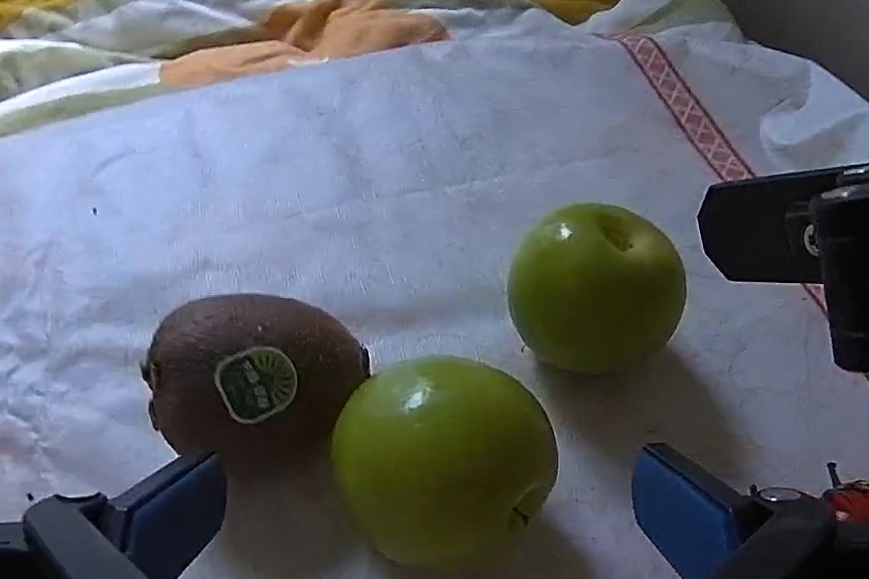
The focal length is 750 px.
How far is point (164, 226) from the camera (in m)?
0.29
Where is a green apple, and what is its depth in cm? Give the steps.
Location: (443, 450)
Edges: (337, 484), (554, 437)
Size in pixels = sqrt((554 - 337)^2 + (484 - 437)^2) = 222 px
True size: about 5.4 cm
Distance = focal length * true size / size in pixels = 750 * 5.4 / 222 = 18.2 cm
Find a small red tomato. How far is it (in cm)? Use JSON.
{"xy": [857, 500], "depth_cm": 17.3}
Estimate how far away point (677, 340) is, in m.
0.25
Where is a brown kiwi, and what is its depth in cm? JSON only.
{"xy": [248, 378], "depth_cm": 19.1}
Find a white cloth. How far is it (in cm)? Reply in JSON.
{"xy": [18, 268], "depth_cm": 27.2}
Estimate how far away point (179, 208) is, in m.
0.29
